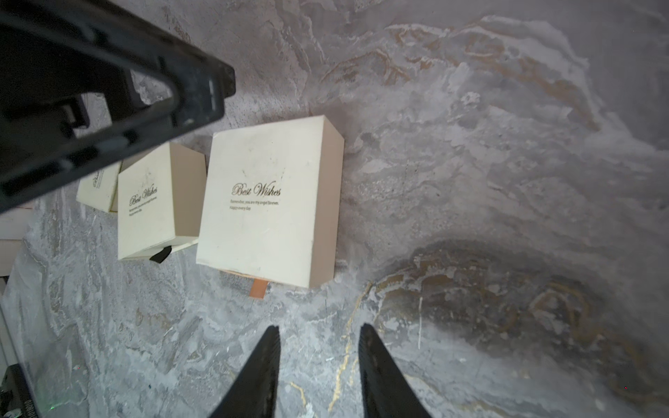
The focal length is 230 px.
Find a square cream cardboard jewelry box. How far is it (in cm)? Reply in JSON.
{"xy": [270, 212], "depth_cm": 14.3}
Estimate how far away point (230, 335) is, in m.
0.188
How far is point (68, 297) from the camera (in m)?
0.313
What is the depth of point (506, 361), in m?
0.114
